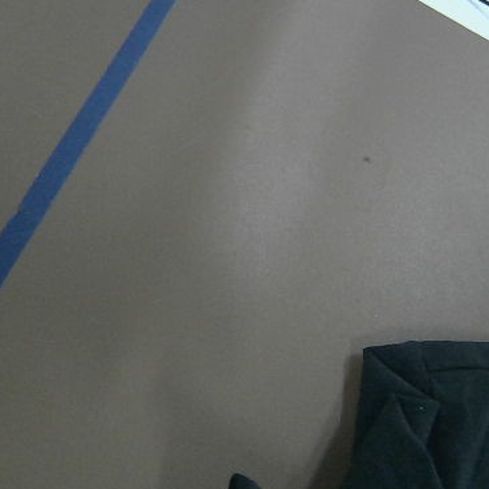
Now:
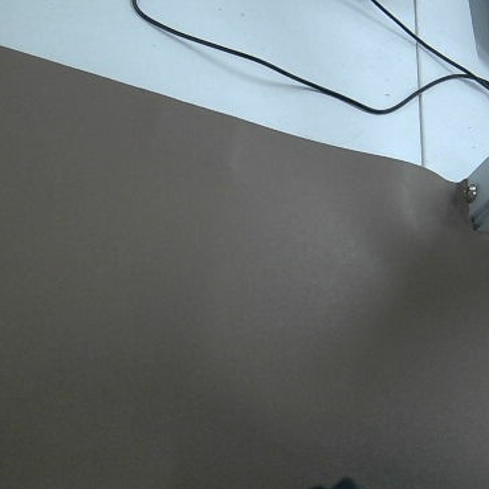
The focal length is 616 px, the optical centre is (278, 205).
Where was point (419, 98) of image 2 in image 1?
out of view
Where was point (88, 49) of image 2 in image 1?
out of view
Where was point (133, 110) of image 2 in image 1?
out of view
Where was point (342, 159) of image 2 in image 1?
out of view
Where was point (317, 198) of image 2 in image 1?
out of view
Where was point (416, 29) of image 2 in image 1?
out of view
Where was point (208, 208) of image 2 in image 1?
out of view
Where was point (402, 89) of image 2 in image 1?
out of view
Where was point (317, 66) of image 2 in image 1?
out of view
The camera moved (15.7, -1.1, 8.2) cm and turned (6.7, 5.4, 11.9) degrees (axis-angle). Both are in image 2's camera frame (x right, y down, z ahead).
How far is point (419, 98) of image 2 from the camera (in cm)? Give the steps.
In image 1: out of view, so can't triangulate
Depth ≈ 53.7 cm
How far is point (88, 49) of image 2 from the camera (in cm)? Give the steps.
In image 1: out of view, so can't triangulate
Depth ≈ 44.8 cm
